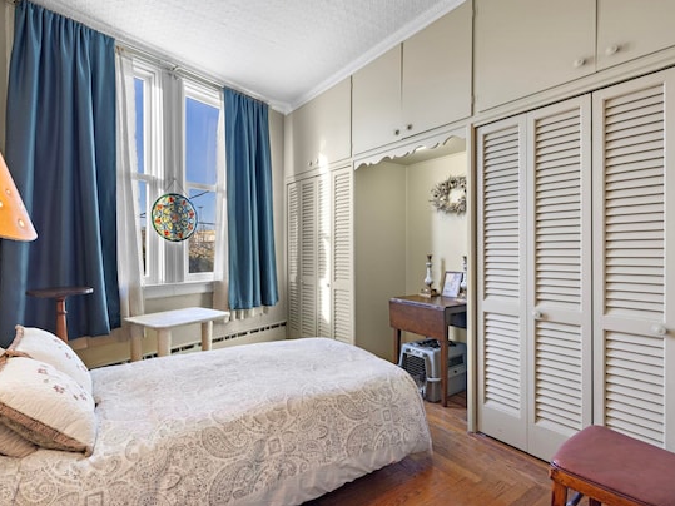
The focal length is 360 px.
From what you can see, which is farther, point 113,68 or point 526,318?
point 113,68

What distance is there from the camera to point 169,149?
9.83 ft

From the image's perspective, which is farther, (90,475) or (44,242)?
(44,242)

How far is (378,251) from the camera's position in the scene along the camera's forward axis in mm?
3348

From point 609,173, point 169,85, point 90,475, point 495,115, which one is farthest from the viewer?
point 169,85

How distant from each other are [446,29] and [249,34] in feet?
4.50

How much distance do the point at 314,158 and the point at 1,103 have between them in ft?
7.43

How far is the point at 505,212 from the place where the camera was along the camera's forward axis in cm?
211

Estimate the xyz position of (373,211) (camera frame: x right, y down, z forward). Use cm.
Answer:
(32, -38, 331)

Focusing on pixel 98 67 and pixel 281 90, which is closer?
pixel 98 67

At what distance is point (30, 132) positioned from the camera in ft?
7.02

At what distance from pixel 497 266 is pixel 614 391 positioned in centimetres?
79

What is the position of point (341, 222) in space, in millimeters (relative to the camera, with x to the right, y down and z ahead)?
(27, -273, 3235)

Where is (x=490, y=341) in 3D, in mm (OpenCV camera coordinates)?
(916, 533, 2197)

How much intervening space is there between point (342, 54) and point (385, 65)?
1.28 feet

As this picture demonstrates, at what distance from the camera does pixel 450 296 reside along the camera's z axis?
10.0ft

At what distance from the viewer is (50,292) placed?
2.00 m

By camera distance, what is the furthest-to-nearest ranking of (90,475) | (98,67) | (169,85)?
(169,85)
(98,67)
(90,475)

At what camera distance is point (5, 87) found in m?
2.17

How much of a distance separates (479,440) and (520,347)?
63cm

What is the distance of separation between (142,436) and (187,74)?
2925mm

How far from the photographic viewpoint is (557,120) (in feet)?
6.23

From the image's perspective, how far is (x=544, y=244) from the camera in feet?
6.41
